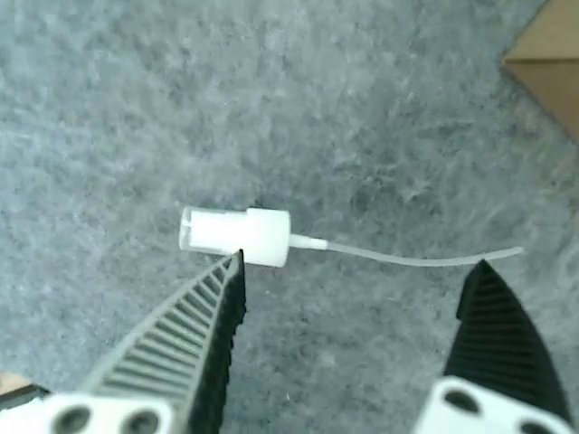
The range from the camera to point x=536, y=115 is 16.1 centimetres.
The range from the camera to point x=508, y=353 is 8.8 centimetres.
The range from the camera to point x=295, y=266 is 17.7 centimetres.
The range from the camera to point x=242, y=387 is 19.7 centimetres.
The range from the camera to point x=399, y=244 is 17.6 centimetres.
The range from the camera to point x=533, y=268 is 18.5 centimetres.
